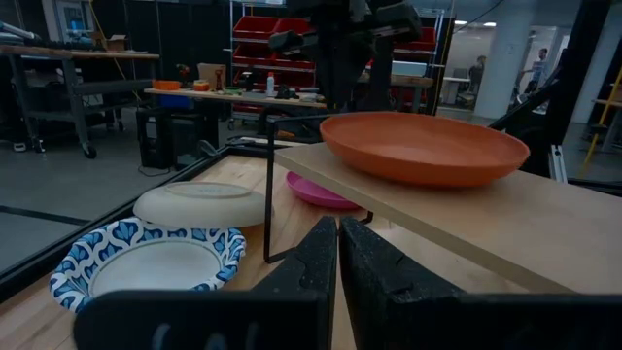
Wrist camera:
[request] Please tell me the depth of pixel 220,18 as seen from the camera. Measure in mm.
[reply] 4139 mm.
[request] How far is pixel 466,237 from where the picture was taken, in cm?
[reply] 19.7 cm.
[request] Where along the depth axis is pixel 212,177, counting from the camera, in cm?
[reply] 67.1 cm.
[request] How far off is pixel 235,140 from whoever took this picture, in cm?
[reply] 89.8 cm.
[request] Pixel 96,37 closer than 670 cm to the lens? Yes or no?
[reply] Yes.
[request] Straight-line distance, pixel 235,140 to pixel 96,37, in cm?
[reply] 460.7 cm.
